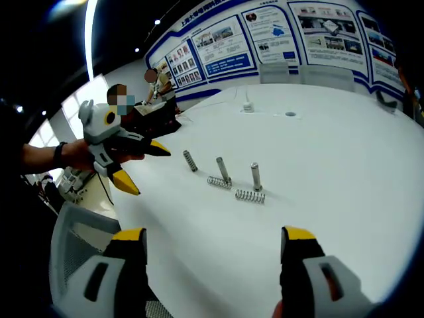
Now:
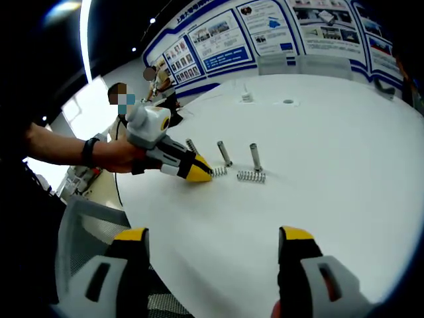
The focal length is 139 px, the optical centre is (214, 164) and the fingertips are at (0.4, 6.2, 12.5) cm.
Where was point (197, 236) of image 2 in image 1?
[196, 243]
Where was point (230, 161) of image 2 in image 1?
[228, 178]
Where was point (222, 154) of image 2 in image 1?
[220, 171]
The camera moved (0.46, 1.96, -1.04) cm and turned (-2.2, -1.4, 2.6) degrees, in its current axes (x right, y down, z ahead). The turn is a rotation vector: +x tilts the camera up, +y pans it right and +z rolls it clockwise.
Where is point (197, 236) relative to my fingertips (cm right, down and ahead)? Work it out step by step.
Match in image 1: (196, 243)
Lens distortion: too large to triangulate
Depth by eye ≈ 19.8 cm
Right of the camera ≈ -2.6 cm
Down from the camera ≈ 11.4 cm
Offset = (right, down, depth) - fingertips = (-2.6, 11.4, 19.8) - (0.4, 6.2, 12.5) = (-3.0, 5.2, 7.3) cm
Between the fingers? no
